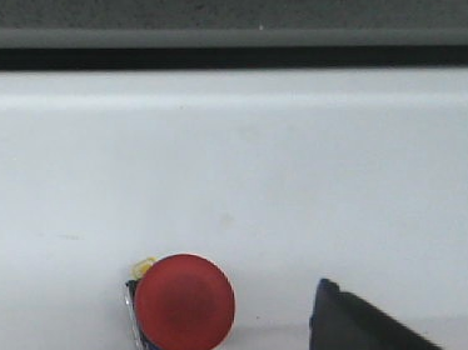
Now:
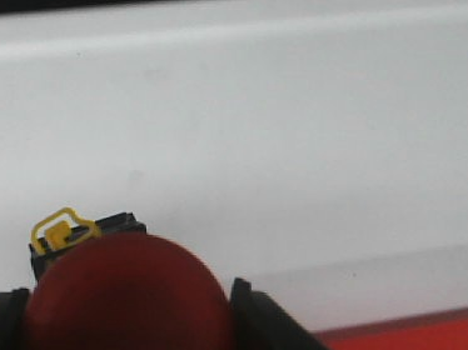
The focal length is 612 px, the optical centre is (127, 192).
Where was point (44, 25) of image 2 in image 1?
[154, 82]
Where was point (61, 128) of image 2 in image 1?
[163, 171]
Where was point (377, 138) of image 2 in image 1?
[448, 206]
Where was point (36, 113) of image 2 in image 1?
[142, 156]
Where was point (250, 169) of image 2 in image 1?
[330, 223]
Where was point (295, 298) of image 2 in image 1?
hidden
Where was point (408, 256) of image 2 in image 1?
out of view
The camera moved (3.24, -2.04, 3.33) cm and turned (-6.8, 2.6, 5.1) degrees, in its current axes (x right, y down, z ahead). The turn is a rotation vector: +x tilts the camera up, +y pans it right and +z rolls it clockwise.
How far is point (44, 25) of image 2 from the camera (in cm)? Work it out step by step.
Same point in image 1: (154, 82)
Lens distortion: small
Without the rotation = (154, 82) rotated by (6.8, -2.6, -5.1) degrees = (113, 4)
Disparity in x = 113 − 44 = 69 px
Pixels from centre = 113 − 127 = -14 px
Depth = (focal length × move right − pixels from centre × move ahead) / disparity = (612 × 3.24 − (-14) × 3.33) / 69 = (1982.88 − (-46.62)) / 69 = 2029.5 / 69 = 29.4 cm
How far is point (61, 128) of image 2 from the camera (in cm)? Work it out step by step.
Same point in image 1: (163, 171)
Lens distortion: small
Without the rotation = (163, 171) rotated by (6.8, -2.6, -5.1) degrees = (130, 96)
Disparity in x = 130 − 61 = 69 px
Pixels from centre = 130 − 127 = 3 px
Depth = (focal length × move right − pixels from centre × move ahead) / disparity = (612 × 3.24 − 3 × 3.33) / 69 = (1982.88 − 9.99) / 69 = 1972.89 / 69 = 28.6 cm
